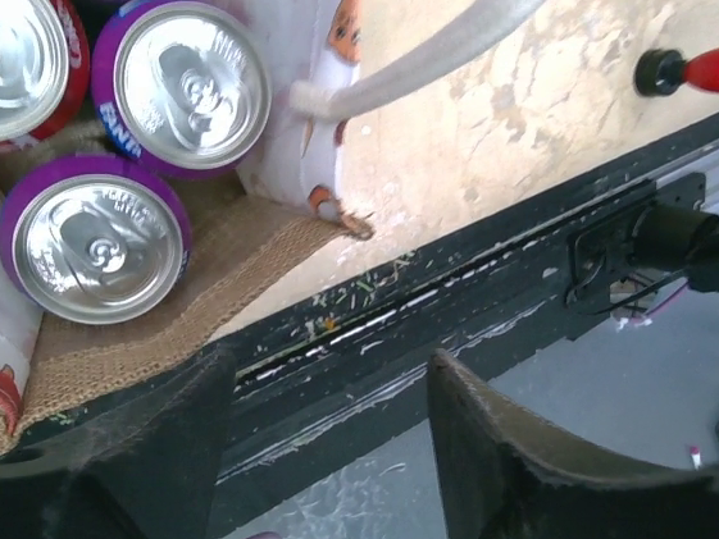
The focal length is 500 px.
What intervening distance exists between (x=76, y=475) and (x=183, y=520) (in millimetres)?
45

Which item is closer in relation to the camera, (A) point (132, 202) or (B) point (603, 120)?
(A) point (132, 202)

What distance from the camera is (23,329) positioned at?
165 mm

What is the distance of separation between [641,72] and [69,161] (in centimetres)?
46.6

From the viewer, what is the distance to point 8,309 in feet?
0.530

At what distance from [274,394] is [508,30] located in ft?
0.974

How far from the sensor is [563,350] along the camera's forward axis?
49.7 centimetres

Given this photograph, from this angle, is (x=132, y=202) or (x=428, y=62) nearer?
(x=428, y=62)

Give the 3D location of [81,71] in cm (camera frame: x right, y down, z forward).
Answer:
(-9.0, -6.4, 16.0)

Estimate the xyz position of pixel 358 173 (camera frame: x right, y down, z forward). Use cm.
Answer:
(-0.1, -6.6, 34.2)

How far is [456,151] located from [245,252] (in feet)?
0.777

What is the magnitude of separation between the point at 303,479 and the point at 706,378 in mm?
584

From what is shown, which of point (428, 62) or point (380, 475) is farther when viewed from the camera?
point (380, 475)

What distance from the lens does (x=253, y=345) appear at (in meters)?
0.340

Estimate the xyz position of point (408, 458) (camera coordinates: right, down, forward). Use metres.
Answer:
(0.042, 0.165, 0.431)

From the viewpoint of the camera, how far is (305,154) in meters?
0.192

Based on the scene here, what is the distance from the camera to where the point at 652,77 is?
1.431ft

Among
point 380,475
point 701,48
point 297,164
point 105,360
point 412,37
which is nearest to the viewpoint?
point 105,360

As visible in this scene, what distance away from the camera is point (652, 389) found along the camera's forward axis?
0.605 m

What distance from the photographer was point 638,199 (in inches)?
19.42

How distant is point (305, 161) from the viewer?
19.2 centimetres

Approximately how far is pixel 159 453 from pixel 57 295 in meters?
0.111

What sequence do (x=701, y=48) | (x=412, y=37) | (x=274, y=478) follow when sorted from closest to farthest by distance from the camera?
(x=412, y=37)
(x=274, y=478)
(x=701, y=48)
